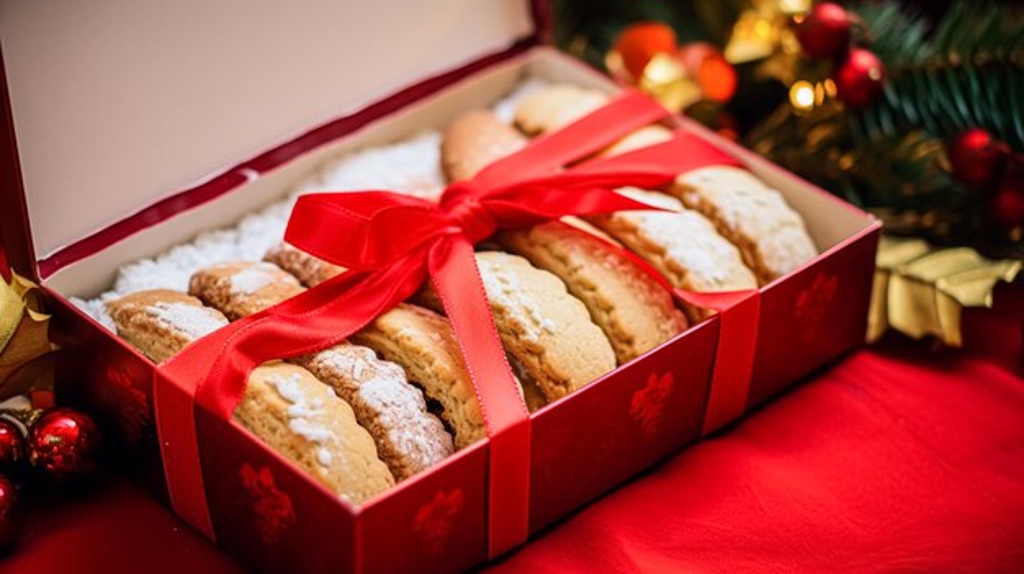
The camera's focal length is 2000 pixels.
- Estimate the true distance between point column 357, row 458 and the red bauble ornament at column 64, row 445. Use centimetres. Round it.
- 12 cm
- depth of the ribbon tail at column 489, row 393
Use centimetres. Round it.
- 69 cm
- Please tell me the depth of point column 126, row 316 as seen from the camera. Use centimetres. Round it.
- 74 cm
